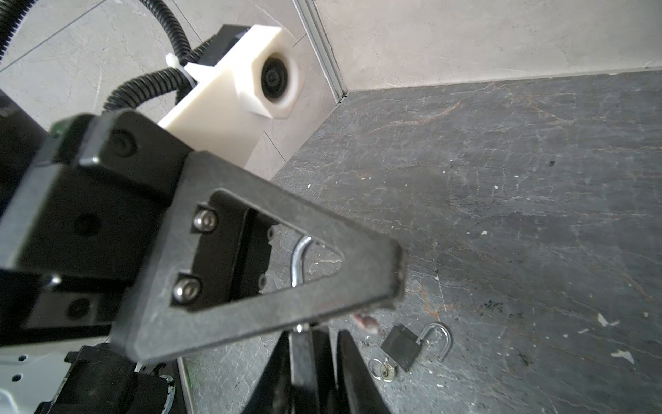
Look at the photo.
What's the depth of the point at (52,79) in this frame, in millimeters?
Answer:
It's 405 mm away.
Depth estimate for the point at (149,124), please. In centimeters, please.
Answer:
Roughly 7.5 cm.
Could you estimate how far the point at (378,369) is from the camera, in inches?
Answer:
Roughly 9.9 in.
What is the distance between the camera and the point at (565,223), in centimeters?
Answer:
The point at (565,223) sits about 24.8 cm away.
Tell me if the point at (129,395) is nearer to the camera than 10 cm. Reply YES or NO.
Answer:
NO
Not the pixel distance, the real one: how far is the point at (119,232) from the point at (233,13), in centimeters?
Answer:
Around 65.7 cm.
